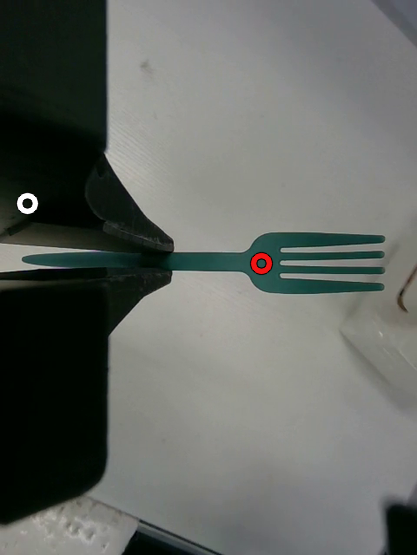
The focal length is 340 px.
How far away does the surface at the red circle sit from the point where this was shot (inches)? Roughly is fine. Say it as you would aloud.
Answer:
five inches
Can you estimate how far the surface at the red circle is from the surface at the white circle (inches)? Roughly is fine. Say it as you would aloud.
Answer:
three inches
